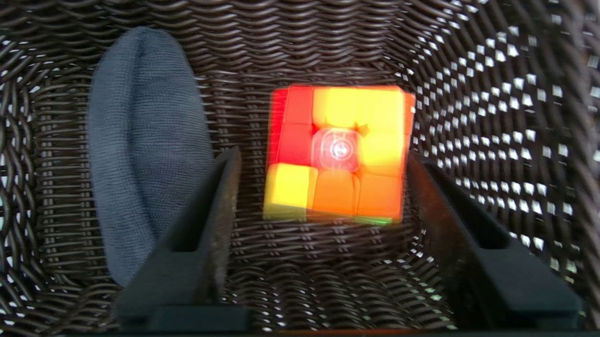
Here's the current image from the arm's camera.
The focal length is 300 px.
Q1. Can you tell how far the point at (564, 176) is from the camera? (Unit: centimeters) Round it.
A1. Approx. 12 cm.

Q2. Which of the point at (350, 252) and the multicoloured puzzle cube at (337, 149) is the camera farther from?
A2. The point at (350, 252).

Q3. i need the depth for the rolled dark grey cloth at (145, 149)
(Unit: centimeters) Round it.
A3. Approx. 13 cm.

